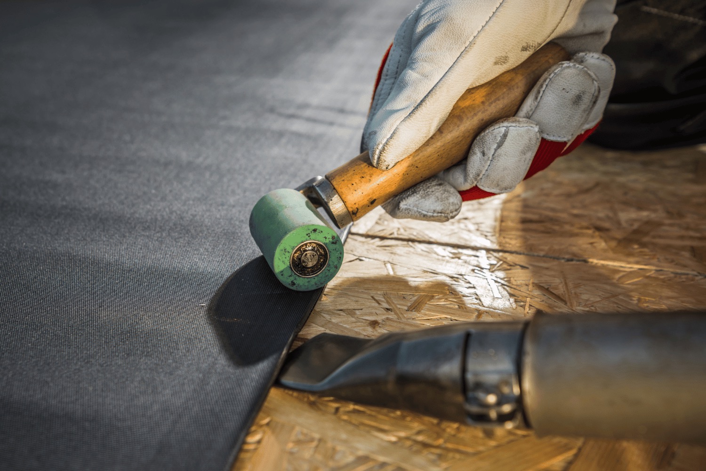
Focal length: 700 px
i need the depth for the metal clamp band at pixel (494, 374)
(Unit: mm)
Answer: ~229 mm
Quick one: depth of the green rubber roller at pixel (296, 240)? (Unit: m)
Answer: ~0.286 m
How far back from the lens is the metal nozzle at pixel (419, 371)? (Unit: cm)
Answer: ~24.0 cm
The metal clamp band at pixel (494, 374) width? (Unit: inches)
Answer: ~0.7 in
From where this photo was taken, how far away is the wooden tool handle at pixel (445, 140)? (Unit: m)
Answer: ~0.301 m
